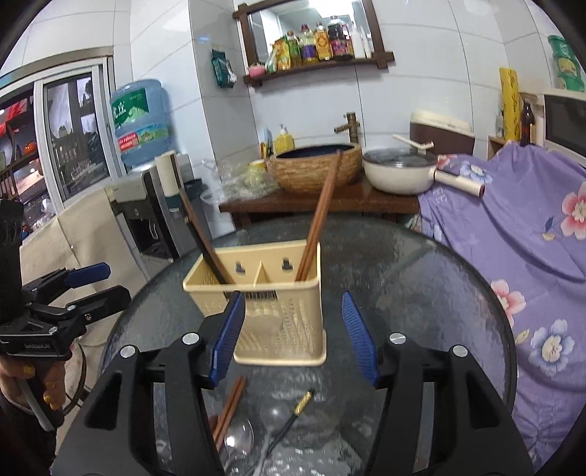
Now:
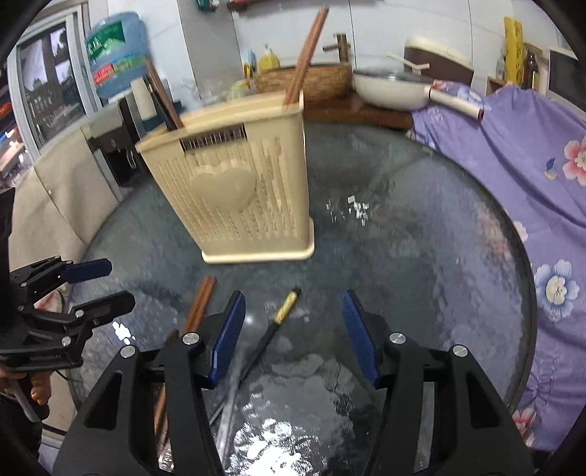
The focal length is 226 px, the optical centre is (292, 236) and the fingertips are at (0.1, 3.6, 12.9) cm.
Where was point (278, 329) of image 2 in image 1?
[297, 418]
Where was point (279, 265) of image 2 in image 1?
[298, 369]
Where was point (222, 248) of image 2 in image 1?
[252, 355]
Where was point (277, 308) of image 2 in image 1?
[296, 404]
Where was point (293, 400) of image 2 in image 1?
[308, 465]
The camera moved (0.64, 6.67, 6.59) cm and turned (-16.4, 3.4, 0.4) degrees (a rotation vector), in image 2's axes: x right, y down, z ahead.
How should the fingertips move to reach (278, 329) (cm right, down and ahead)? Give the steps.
Match in image 1: (297, 418)
Lens distortion: too large to triangulate
Estimated depth: about 19.2 cm
Right of the camera: about -1.2 cm
Down from the camera: about 8.4 cm
Offset = (right, down, depth) - fingertips = (-1.2, 8.4, 19.2) - (0.1, 3.6, 12.9) = (-1.3, 4.8, 6.3) cm
Between the fingers? no
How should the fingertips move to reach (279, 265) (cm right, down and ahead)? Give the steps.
Match in image 1: (298, 369)
Lens distortion: too large to triangulate
Estimated depth: about 24.4 cm
Right of the camera = (x - centre x) * depth / focal length = (279 - 292) * 24.4 / 226 = -1.4 cm
Down from the camera = (y - centre y) * depth / focal length = (265 - 236) * 24.4 / 226 = 3.1 cm
Offset = (right, down, depth) - fingertips = (-1.4, 3.1, 24.4) - (0.1, 3.6, 12.9) = (-1.5, -0.5, 11.5) cm
Between the fingers? no
